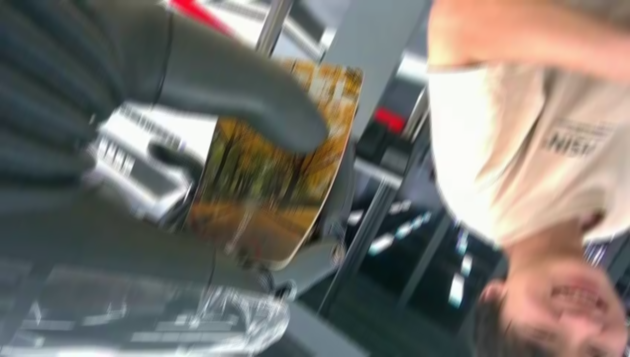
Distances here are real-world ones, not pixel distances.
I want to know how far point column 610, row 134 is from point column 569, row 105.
Looks like 2.9 inches.

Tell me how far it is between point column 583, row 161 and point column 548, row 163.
About 1.8 inches, straight-line.

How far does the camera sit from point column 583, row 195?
18.2 inches from the camera.

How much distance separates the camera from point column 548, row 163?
Around 17.5 inches.

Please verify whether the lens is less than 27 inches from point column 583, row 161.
yes

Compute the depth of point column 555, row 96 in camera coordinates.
Roughly 16.1 inches from the viewpoint.

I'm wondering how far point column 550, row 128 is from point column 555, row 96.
Around 1.7 inches, point to point.

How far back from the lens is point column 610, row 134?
About 16.7 inches.

